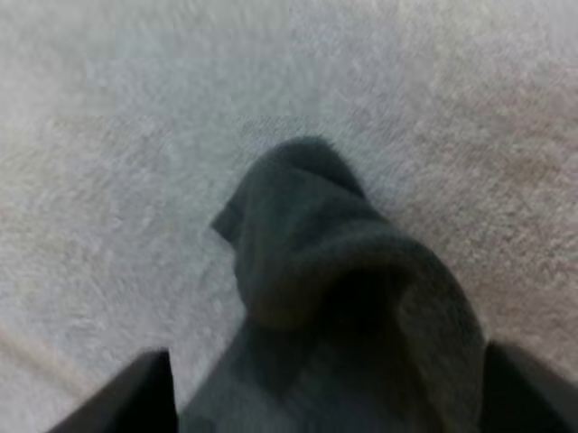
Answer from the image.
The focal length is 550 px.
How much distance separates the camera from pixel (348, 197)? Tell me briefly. In this image, the depth of pixel (348, 197) is roughly 27.9 centimetres.
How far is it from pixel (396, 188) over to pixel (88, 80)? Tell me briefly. Taking depth into account, pixel (396, 188) and pixel (88, 80) are 20.1 centimetres apart.
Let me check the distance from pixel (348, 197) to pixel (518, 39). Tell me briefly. A string stretched from pixel (348, 197) to pixel (518, 39) would measure 13.3 centimetres.
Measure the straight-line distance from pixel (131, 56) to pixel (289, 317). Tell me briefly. The segment joining pixel (131, 56) and pixel (289, 317) has a length of 19.4 centimetres.
